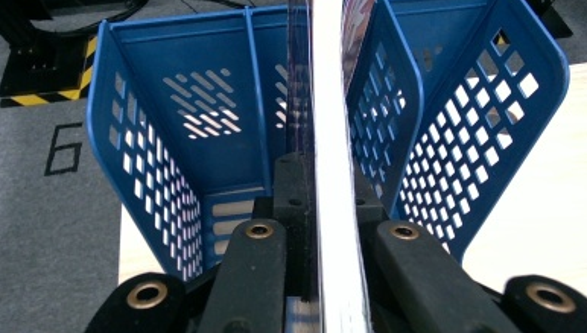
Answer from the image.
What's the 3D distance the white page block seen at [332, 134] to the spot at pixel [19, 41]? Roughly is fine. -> approx. 154 centimetres
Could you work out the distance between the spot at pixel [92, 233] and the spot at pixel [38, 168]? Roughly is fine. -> approx. 33 centimetres
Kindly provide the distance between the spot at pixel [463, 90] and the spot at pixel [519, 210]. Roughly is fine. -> approx. 26 centimetres
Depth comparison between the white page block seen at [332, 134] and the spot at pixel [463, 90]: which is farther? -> the spot at pixel [463, 90]
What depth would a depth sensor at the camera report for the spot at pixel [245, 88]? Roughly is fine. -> approx. 26 centimetres
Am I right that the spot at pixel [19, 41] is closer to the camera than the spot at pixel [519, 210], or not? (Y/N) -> N
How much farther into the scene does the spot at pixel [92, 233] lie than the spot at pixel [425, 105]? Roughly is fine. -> approx. 69 centimetres
